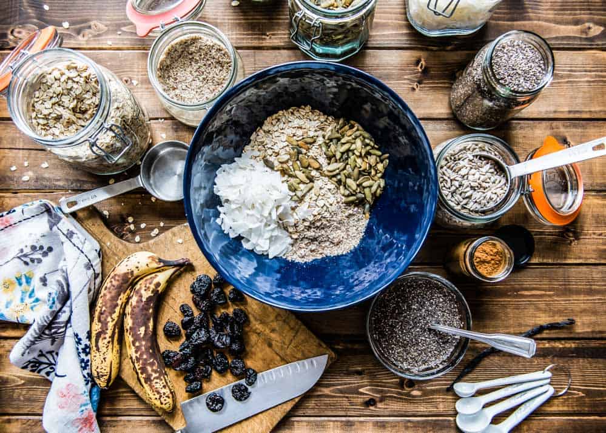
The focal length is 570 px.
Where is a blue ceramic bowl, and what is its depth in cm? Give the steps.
Location: (386, 214)
Endpoints: (244, 81), (384, 287)
Span in the image = sqrt((384 - 244)^2 + (287 - 81)^2) = 249 px
Actual span: about 28.5 cm
Depth = focal length * actual span / span in the image = 570 * 28.5 / 249 = 65.2 cm
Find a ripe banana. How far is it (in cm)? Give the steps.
Location: (147, 339)
Endpoints: (144, 277), (154, 408)
Span in the image = sqrt((154 - 144)^2 + (408 - 277)^2) = 131 px
Actual span: about 16.2 cm
Depth = focal length * actual span / span in the image = 570 * 16.2 / 131 = 70.5 cm
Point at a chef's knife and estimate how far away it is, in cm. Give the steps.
Location: (258, 398)
Endpoints: (181, 430), (325, 365)
Span in the image = sqrt((325 - 181)^2 + (430 - 365)^2) = 158 px
Actual span: about 19.8 cm
Depth = focal length * actual span / span in the image = 570 * 19.8 / 158 = 71.4 cm
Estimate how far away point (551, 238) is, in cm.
74.3
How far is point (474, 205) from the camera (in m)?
0.672
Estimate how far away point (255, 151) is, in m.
0.680
